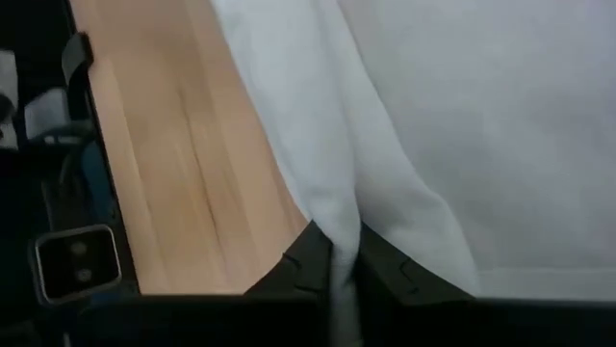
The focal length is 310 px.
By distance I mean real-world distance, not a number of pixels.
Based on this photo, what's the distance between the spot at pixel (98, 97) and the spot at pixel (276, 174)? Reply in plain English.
That's roughly 18.0 centimeters.
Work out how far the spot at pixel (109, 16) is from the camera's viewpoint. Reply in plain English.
20.6 centimeters from the camera.
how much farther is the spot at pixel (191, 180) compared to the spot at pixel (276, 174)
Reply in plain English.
Close to 3.8 centimeters.
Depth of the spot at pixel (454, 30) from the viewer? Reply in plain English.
The spot at pixel (454, 30) sits about 9.0 centimeters away.
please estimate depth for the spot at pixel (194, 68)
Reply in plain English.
The spot at pixel (194, 68) sits about 15.9 centimeters away.
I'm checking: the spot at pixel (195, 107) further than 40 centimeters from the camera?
no
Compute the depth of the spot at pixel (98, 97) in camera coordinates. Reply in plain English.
Its depth is about 22.8 centimeters.
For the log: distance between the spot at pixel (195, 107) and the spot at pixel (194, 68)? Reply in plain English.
The distance is about 1.9 centimeters.
